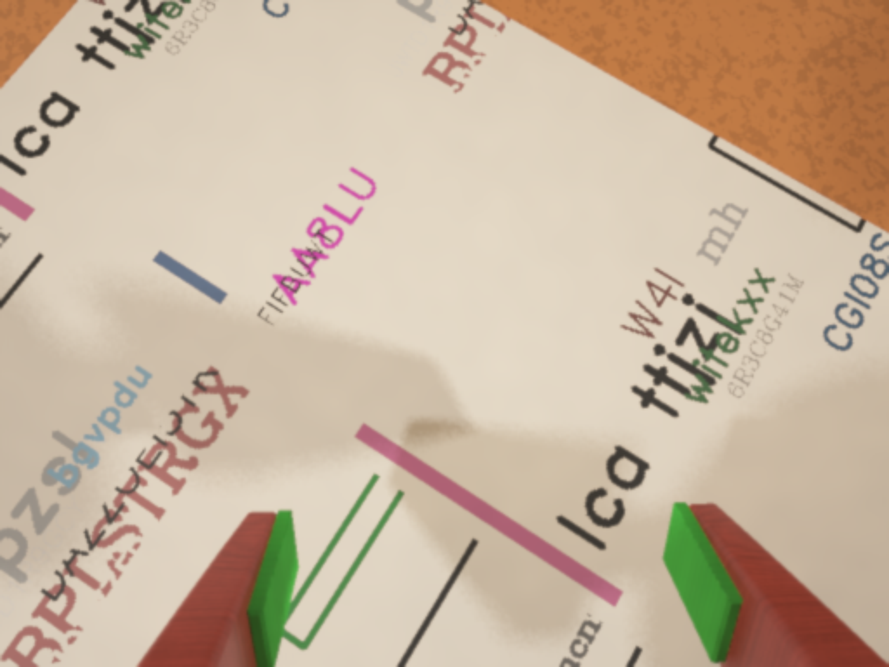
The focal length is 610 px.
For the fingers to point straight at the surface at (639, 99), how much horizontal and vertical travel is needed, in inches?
Approximately 2 inches right and 3 inches up.
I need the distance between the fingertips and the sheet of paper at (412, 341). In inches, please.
2 inches away.
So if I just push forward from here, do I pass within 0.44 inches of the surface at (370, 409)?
no
